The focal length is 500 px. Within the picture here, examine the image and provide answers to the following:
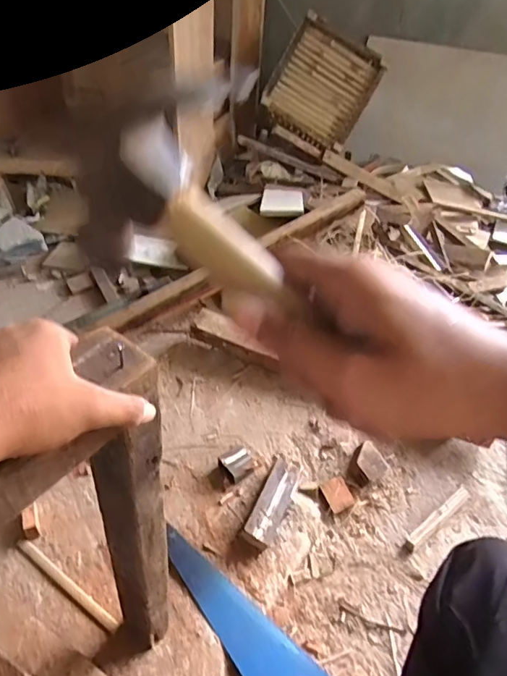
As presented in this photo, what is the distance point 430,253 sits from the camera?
4.558 ft

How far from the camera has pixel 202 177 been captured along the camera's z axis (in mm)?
1612

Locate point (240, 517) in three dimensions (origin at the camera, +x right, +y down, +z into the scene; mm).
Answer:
(-22, 308, 852)

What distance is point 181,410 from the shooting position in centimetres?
102.9

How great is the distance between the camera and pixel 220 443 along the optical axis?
962mm

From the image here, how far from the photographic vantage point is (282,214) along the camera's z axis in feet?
4.442

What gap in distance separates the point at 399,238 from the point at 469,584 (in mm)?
1020

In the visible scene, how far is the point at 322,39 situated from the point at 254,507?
1.483m

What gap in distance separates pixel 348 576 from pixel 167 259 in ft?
2.929

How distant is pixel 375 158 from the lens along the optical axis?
6.500ft

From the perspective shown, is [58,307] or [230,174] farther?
[230,174]

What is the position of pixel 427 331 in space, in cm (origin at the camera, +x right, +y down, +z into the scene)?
(6.9, -0.3, 19.9)

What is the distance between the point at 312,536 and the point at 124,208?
1045 mm

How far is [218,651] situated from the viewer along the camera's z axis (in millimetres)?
710

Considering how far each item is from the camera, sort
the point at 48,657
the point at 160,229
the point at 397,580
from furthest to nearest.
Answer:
the point at 160,229
the point at 397,580
the point at 48,657

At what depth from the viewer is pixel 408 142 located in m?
1.889

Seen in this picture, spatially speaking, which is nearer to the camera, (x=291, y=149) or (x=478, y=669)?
(x=478, y=669)

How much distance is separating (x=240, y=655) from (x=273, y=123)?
4.958 ft

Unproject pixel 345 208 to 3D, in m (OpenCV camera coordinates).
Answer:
(0.245, -0.345, 1.332)

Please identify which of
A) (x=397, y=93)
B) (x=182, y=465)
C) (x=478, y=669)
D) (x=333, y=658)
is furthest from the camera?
(x=397, y=93)

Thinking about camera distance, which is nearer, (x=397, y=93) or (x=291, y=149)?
(x=291, y=149)

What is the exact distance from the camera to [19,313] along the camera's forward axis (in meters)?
1.238

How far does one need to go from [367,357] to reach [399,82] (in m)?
1.904
